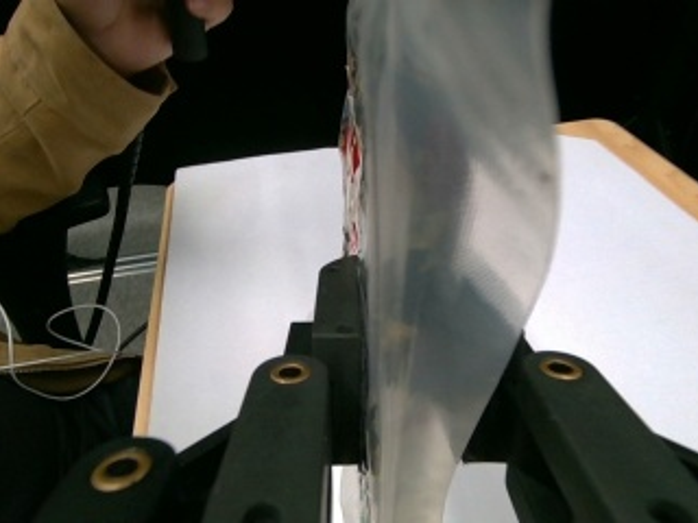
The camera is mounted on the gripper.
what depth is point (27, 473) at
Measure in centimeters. Somewhere near 32.0 cm.
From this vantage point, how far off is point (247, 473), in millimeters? Roughly 53 mm from the viewpoint.
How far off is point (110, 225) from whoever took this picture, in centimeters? That's 159.7 cm.
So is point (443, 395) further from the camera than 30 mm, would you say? yes
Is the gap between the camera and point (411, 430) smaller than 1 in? no
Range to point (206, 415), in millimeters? Roughly 325 mm from the viewpoint.
